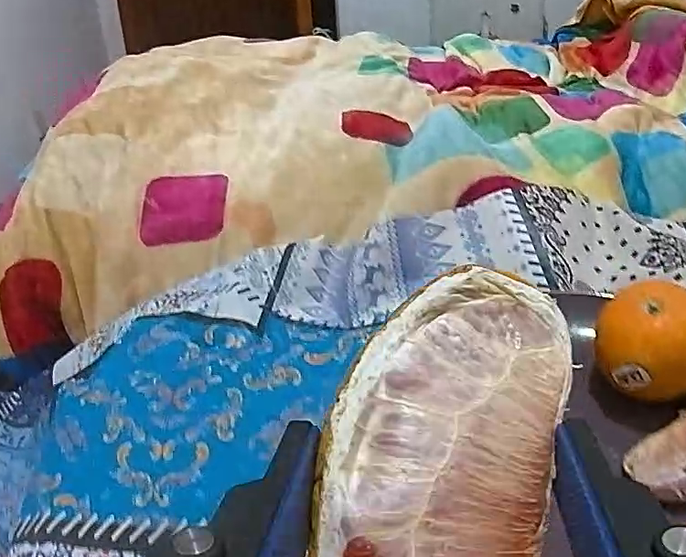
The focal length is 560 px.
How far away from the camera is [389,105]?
0.697 meters

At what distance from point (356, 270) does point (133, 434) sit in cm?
23.6

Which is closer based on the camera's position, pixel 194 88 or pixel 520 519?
pixel 520 519

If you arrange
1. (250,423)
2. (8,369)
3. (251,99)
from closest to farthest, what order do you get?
(250,423) → (8,369) → (251,99)

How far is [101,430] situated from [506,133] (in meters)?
0.536

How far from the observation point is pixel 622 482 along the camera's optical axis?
85mm

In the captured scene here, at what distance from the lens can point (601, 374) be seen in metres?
0.264

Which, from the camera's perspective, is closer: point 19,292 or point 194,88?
point 19,292

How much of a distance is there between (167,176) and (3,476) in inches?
13.37

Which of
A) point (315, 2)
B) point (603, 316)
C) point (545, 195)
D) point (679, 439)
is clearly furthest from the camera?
point (315, 2)

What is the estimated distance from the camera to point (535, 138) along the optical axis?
602 mm

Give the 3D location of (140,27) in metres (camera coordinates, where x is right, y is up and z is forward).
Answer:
(-1.008, 1.177, 2.382)

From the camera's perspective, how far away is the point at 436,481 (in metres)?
0.102

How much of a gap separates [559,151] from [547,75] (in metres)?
0.448

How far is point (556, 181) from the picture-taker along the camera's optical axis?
520 mm

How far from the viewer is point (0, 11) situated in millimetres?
1475

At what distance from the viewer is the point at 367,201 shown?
523 mm

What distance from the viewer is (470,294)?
128 mm

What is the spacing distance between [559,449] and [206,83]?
704mm

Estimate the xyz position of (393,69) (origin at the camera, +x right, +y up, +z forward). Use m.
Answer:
(0.070, 0.319, 0.818)

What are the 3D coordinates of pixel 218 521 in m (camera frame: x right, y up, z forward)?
(-0.022, -0.039, 0.085)

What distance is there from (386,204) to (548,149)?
0.699ft

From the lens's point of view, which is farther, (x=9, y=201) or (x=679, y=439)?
(x=9, y=201)
